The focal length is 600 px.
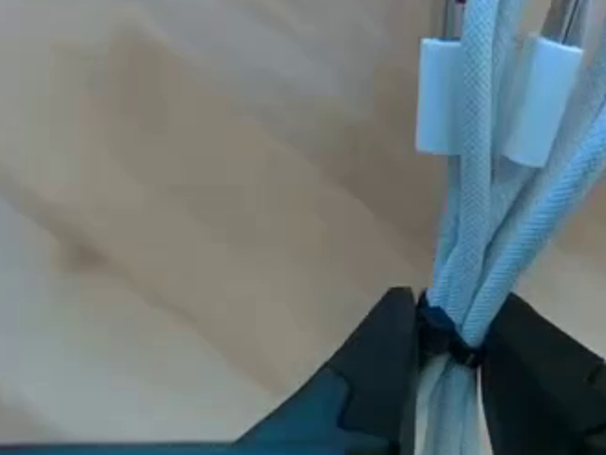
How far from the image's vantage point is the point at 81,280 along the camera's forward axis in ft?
0.461

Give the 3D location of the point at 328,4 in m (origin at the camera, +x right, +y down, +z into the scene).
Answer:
(0.005, -0.041, 0.110)

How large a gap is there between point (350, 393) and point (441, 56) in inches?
1.74

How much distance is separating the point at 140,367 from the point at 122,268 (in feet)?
0.081

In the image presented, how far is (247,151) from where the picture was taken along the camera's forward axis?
123mm

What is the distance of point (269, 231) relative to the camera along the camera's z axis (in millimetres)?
128

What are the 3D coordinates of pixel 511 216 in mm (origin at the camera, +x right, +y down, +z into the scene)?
(29, -2, 82)

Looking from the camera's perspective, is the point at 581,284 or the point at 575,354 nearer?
the point at 575,354

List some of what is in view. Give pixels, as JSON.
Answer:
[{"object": "bundled cable", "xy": [524, 129]}]

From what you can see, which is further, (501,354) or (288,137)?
(288,137)

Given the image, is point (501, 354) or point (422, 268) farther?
point (422, 268)

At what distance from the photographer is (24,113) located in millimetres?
130

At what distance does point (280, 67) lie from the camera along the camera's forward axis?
116 millimetres

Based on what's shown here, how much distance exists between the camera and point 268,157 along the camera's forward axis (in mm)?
122

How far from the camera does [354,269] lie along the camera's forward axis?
0.126 m

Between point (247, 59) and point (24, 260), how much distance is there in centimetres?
6.8

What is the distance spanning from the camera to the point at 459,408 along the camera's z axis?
9.2 centimetres

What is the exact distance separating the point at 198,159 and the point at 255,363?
1.87 inches
